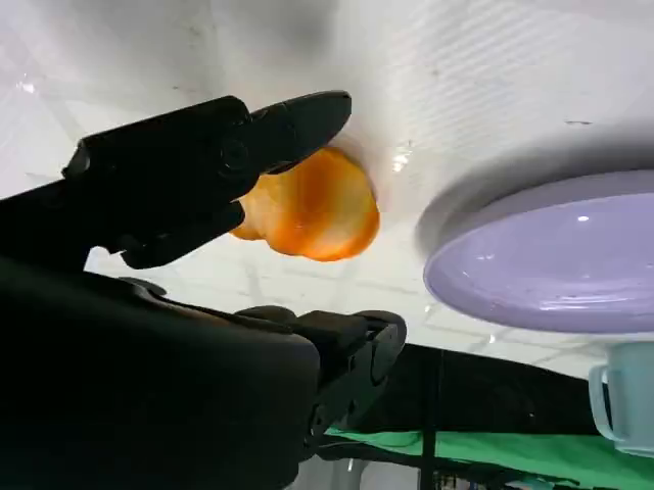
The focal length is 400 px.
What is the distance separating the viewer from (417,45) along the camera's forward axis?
14.4 cm

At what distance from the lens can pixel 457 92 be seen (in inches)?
6.30

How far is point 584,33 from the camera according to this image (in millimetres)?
131

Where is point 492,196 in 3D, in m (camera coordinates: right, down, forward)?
(0.089, -0.028, 0.215)

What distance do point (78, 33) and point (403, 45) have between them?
13.3 centimetres

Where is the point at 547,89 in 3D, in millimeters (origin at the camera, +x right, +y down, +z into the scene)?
(84, -61, 151)

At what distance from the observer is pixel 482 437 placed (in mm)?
839

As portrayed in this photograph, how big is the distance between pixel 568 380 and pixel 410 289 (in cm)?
76.1

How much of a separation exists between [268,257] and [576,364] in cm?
40.9

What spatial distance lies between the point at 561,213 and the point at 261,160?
0.619 ft

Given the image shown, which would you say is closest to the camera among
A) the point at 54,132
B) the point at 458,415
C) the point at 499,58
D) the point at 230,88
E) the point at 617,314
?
the point at 499,58

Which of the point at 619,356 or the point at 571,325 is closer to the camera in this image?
the point at 571,325

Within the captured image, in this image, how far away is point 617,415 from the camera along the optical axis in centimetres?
37.0

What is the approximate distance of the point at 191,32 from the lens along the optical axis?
15.5 cm

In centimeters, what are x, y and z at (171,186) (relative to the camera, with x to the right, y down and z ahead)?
(-3.0, -1.2, 7.7)

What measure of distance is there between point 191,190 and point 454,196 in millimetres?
172

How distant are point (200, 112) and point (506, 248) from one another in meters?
0.227

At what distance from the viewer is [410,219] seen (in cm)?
25.0

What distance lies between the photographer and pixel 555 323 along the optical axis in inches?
12.13

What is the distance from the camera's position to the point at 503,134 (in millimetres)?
175

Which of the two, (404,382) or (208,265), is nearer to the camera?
(208,265)

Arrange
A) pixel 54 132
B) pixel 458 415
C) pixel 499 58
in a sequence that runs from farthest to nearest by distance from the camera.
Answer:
pixel 458 415 > pixel 54 132 > pixel 499 58

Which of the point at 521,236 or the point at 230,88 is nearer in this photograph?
the point at 230,88
